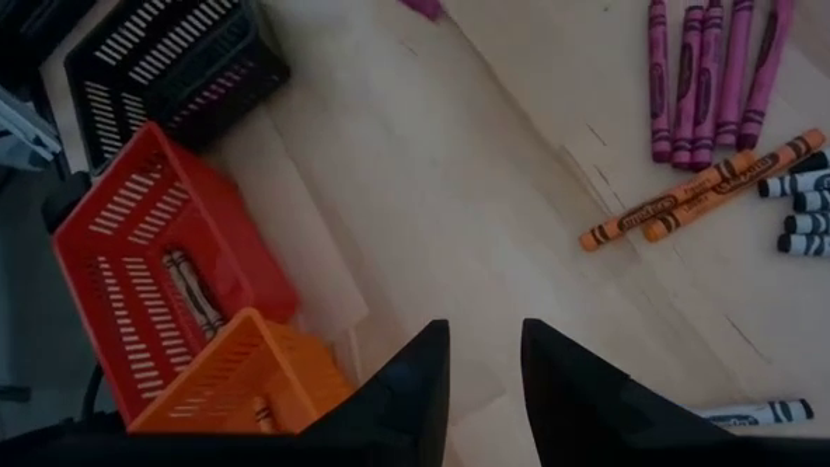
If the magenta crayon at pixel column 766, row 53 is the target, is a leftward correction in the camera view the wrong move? yes
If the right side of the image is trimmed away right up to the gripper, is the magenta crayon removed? yes
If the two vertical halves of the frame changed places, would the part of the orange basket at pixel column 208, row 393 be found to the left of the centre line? no
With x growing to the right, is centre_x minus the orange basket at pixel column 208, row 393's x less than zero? no
